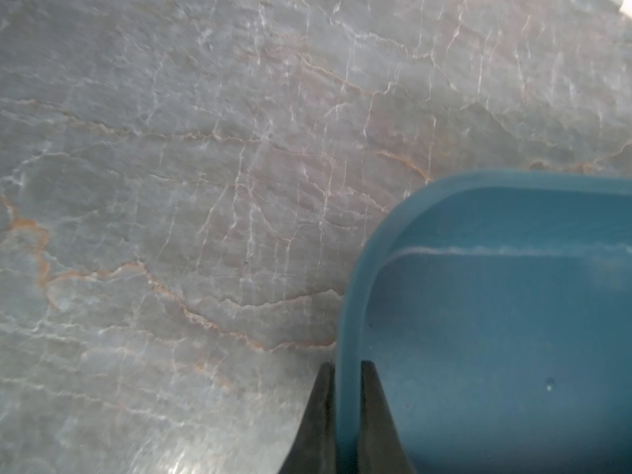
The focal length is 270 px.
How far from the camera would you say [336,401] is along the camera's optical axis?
73 mm

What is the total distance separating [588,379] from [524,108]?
0.153 metres

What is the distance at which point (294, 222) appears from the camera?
0.451 ft

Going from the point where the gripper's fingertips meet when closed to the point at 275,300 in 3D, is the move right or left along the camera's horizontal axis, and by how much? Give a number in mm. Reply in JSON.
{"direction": "left", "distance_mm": 29}

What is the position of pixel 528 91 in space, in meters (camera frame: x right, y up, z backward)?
(0.138, 0.088, -0.156)

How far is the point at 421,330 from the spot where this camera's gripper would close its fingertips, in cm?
5.3

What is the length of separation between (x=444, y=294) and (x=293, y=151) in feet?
0.346

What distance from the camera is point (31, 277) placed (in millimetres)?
129

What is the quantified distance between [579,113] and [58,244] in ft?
0.985

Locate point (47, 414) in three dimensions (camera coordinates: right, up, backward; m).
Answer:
(-0.108, -0.068, -0.123)

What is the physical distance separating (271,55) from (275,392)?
0.163 metres

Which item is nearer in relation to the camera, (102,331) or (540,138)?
(102,331)

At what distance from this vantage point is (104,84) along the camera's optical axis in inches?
5.56

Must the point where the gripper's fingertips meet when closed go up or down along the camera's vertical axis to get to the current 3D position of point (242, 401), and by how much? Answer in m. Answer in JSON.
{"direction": "down", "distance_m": 0.022}

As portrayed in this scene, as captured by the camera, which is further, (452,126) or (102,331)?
(452,126)

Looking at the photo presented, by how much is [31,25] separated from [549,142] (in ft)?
0.952

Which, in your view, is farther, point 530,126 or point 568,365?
point 530,126

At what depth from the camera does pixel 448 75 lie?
153mm

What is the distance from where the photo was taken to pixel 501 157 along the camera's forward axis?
0.149 m

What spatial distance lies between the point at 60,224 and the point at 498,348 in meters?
0.217

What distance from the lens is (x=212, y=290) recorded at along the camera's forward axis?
0.132 m

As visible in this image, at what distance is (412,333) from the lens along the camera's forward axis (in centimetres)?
12.8

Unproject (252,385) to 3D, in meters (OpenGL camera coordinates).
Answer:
(-0.028, -0.064, -0.127)

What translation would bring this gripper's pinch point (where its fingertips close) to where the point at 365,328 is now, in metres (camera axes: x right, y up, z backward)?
(0.014, 0.007, -0.031)

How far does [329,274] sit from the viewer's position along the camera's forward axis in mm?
135
